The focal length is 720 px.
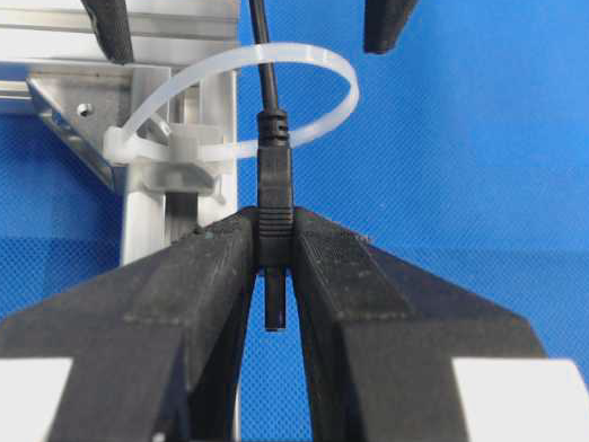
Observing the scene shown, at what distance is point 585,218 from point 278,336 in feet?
0.369

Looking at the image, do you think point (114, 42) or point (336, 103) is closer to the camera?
point (114, 42)

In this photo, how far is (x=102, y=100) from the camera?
201 millimetres

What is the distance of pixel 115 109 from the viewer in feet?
0.657

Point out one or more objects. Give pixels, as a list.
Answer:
- thin black wire [260, 11]

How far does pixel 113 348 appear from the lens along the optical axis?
71mm

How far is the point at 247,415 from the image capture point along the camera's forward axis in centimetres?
19.5

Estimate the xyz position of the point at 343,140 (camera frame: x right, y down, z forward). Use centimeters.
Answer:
(1.6, -2.7, 23.8)

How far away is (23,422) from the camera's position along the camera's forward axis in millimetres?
62

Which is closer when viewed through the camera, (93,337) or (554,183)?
(93,337)

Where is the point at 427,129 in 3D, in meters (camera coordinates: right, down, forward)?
(0.045, -0.031, 0.246)

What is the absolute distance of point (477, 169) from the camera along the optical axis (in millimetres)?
243

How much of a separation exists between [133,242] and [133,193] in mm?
14

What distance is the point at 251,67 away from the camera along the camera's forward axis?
243mm

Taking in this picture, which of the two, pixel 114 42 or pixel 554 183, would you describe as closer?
pixel 114 42

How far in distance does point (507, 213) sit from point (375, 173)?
45mm

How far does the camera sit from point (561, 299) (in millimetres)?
227
